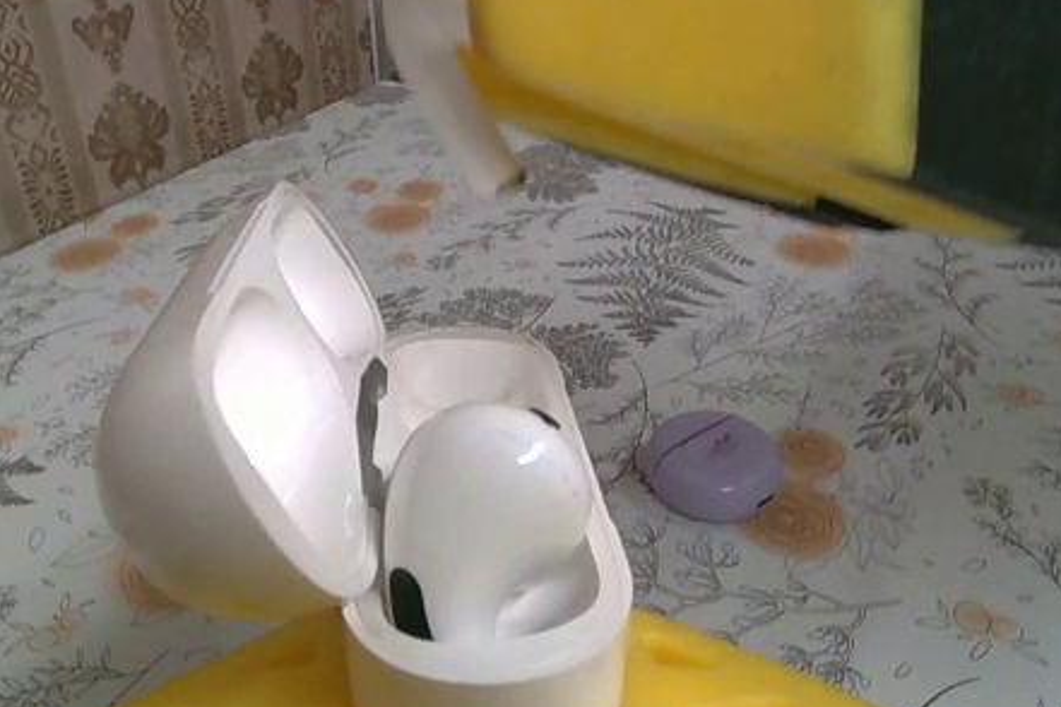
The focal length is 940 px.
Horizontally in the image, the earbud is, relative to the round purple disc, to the left.
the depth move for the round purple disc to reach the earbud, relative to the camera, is closer
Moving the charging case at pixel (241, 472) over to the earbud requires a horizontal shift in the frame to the right.
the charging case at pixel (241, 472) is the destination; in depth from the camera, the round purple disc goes closer
